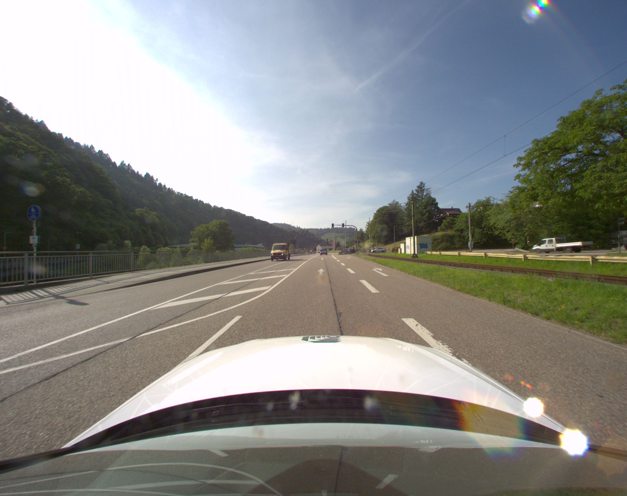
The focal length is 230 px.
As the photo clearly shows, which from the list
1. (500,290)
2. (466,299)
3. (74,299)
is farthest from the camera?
(74,299)

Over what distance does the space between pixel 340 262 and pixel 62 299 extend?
62.6ft

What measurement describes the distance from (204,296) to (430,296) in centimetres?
690

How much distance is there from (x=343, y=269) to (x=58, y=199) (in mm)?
85075

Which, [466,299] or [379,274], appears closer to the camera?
[466,299]

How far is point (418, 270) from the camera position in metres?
10.9

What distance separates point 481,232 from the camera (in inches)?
2601

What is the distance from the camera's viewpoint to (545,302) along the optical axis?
15.6ft

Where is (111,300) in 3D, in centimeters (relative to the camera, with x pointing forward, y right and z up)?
(696, -611, -158)

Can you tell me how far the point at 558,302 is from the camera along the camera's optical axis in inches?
182

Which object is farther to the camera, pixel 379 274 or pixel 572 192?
pixel 572 192

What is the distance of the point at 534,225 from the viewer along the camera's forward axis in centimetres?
4021

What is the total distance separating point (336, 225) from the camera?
151ft

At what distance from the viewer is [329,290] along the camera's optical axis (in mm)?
8325

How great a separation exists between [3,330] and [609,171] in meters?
28.5

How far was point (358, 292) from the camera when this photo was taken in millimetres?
7818

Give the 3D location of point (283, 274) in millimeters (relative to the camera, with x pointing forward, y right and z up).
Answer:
(13156, -1911, -1562)

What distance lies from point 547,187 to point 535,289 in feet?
67.1

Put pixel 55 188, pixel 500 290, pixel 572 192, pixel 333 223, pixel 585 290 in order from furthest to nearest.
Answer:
1. pixel 55 188
2. pixel 333 223
3. pixel 572 192
4. pixel 500 290
5. pixel 585 290

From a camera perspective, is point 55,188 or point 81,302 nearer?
point 81,302

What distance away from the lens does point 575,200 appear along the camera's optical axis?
70.8 ft

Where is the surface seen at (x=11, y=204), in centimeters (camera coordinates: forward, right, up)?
(5378, -7011, 963)

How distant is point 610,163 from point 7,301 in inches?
1188
